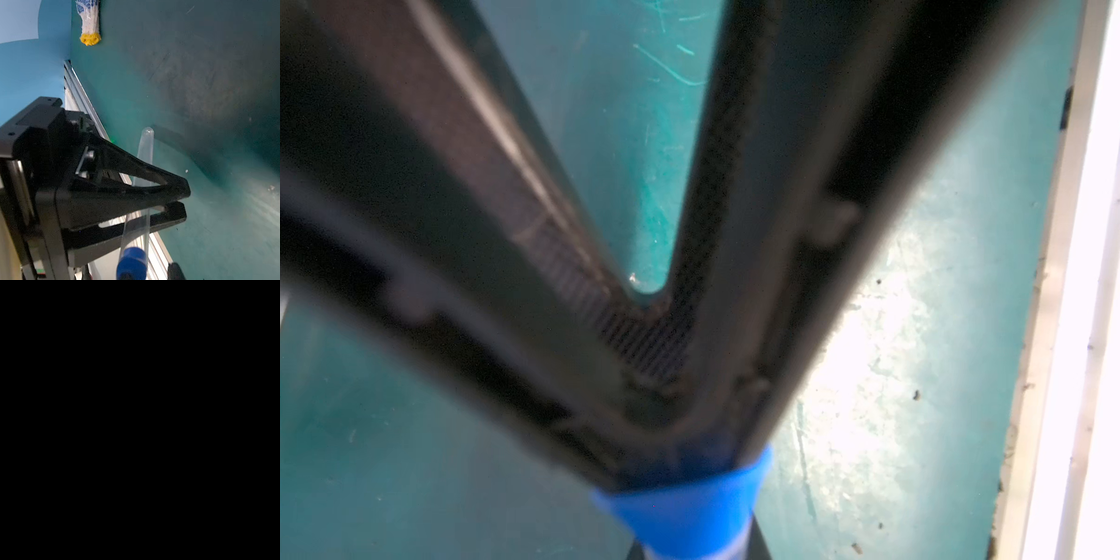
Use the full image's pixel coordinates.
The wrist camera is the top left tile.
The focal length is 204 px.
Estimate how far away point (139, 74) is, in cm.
22.8
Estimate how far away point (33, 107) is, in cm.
10.6
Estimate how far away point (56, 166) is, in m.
0.106
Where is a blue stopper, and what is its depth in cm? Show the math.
Location: (132, 260)
Edge pixels: (117, 266), (146, 277)
Span in pixels = √((146 − 117)² + (277 − 266)²) = 31 px
Physical span ≈ 1.4 cm
Distance from the camera = focal length × physical span ÷ span in pixels = 204 × 1.4 ÷ 31 = 9.2 cm
